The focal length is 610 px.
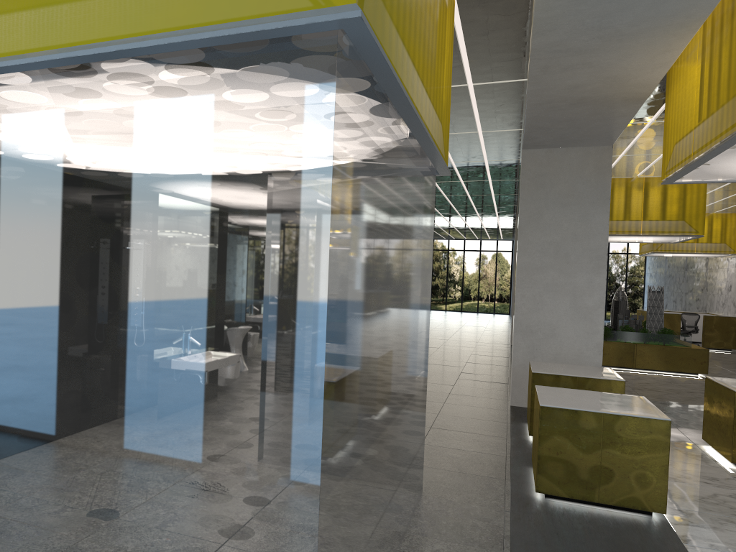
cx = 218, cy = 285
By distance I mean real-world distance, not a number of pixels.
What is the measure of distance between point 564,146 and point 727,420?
230 inches

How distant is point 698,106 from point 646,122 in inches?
229

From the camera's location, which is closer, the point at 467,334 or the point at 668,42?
the point at 668,42

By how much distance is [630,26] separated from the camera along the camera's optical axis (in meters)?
6.54

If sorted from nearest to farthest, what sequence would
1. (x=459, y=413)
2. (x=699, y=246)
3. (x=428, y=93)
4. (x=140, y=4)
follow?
(x=140, y=4) < (x=428, y=93) < (x=459, y=413) < (x=699, y=246)

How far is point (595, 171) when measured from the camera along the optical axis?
12216mm

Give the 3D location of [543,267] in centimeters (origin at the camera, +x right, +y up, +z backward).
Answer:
(668, 36, -1262)

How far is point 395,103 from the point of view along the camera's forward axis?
446cm

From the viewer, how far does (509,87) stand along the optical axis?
10.4 meters

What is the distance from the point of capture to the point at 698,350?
1816 centimetres

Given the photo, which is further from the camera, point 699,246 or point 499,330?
point 499,330

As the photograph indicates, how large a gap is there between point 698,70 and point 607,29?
1797 mm

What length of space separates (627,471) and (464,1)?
5722 mm

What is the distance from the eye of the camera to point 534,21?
21.3ft

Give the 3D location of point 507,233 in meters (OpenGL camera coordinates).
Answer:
(19.54, 3.53, -41.56)

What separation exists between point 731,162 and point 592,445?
3.86 m

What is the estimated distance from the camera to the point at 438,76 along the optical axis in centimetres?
622

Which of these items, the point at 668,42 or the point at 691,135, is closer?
the point at 668,42

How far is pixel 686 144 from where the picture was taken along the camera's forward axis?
781cm

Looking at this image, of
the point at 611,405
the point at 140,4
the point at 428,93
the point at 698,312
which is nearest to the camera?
the point at 140,4

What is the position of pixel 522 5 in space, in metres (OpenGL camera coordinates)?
(3.63, 3.34, -7.32)

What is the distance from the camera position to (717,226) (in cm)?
2635

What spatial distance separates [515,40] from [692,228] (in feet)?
45.1
